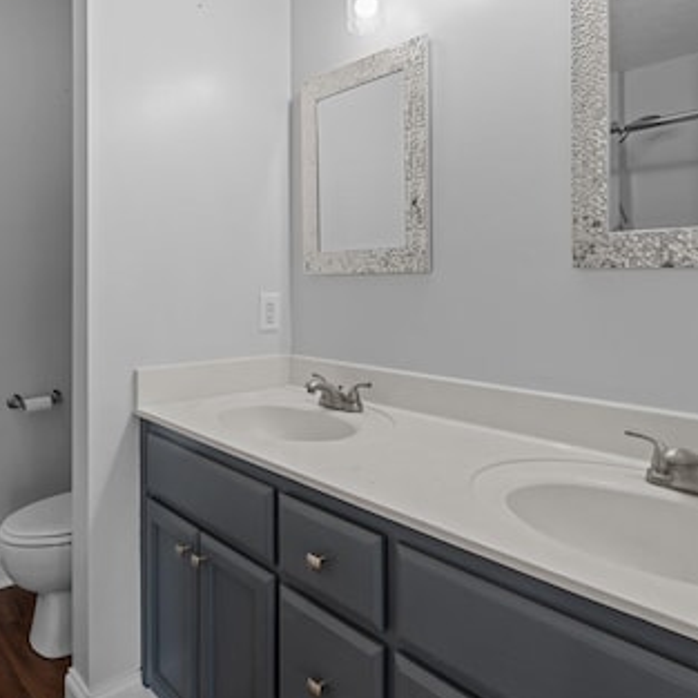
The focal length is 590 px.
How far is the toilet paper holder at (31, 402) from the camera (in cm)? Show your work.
Opposite edges: (6, 405), (63, 398)
Physical size ≈ 22.6 cm
Size in the image = sqrt((63 - 6)^2 + (405 - 398)^2) = 57 px
Depth = focal length * physical size / size in the image = 590 * 22.6 / 57 = 233.9 cm
